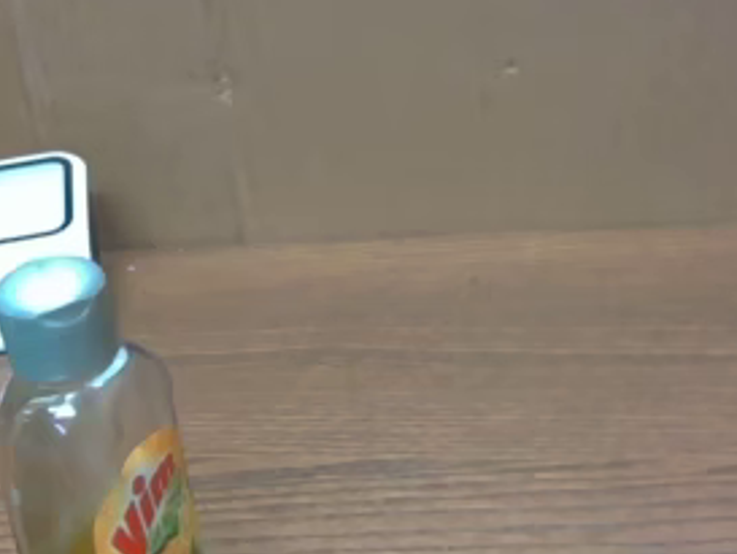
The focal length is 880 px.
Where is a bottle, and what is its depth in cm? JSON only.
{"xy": [87, 431], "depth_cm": 24.0}
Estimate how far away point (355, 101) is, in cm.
59.7
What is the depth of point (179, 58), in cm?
60.9
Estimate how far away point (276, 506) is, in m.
0.386
